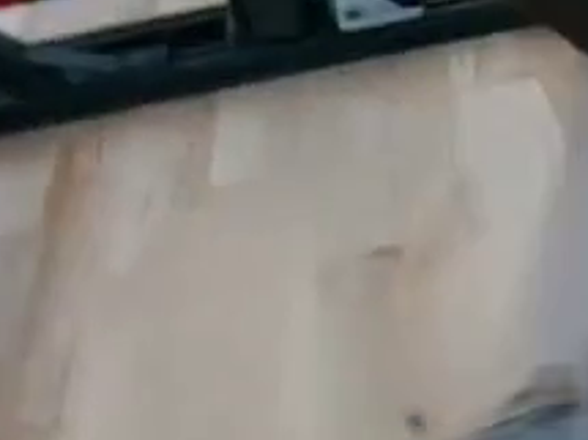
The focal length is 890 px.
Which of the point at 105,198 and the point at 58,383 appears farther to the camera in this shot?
the point at 105,198

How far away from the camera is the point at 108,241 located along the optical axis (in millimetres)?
451

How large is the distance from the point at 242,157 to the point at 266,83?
7.2 centimetres

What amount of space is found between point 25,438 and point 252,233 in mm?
128

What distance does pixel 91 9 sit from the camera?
2.203ft

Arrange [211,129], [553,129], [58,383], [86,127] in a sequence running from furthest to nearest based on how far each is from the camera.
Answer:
[86,127], [211,129], [553,129], [58,383]

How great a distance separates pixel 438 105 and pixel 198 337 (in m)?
0.183

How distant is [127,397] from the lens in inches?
14.37

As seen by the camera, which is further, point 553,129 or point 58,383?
point 553,129

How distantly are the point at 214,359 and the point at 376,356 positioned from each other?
2.62 inches

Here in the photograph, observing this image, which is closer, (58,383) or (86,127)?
(58,383)

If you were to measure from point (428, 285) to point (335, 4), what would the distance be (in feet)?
0.710

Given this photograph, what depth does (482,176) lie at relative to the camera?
1.358ft

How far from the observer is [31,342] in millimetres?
408

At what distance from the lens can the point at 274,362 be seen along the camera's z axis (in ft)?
1.174

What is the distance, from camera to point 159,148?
0.506 m

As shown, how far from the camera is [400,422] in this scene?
0.316 metres

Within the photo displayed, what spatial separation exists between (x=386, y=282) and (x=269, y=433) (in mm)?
83

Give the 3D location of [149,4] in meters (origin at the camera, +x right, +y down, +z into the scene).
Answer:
(-0.095, -0.150, 0.656)

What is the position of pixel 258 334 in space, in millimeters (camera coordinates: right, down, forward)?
(-13, 47, 371)

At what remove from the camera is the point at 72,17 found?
2.183ft

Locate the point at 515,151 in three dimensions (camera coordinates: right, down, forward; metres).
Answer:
(0.108, -0.034, 0.421)

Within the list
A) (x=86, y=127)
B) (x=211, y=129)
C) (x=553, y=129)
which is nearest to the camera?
(x=553, y=129)
